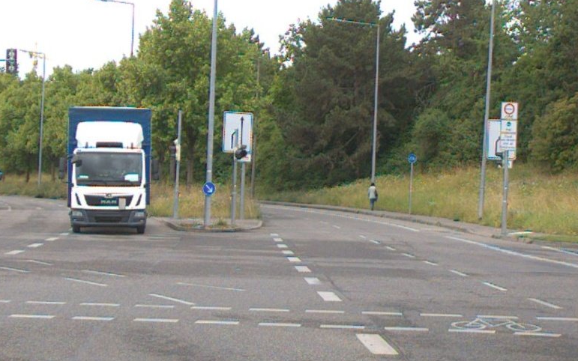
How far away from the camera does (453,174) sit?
75030 millimetres

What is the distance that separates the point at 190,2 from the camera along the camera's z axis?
6071cm

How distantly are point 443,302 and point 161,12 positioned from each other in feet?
148

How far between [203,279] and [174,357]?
948 cm

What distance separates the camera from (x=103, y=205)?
36387 millimetres

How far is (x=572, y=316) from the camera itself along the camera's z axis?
14768mm

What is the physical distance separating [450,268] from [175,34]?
37.4m

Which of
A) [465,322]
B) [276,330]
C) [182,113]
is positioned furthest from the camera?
[182,113]

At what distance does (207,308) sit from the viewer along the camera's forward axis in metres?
14.7

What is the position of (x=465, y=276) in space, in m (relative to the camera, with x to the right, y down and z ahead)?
(3.19, 1.66, 22.02)

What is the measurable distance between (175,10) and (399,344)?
49713 mm

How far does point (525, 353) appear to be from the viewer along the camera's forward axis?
11.3m

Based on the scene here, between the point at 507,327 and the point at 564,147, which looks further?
the point at 564,147

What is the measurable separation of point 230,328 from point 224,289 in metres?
5.09

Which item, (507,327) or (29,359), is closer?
(29,359)

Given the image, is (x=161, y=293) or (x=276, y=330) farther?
(x=161, y=293)

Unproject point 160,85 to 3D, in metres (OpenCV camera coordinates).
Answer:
(-6.30, -4.43, 59.02)

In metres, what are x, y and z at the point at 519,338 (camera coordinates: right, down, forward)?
(2.34, 1.53, 12.31)

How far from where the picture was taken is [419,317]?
561 inches

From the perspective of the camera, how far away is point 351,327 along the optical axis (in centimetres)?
1311

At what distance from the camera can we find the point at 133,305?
1498cm

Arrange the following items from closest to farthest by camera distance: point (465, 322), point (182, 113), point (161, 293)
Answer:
point (465, 322) → point (161, 293) → point (182, 113)

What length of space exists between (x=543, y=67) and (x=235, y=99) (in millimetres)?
28243
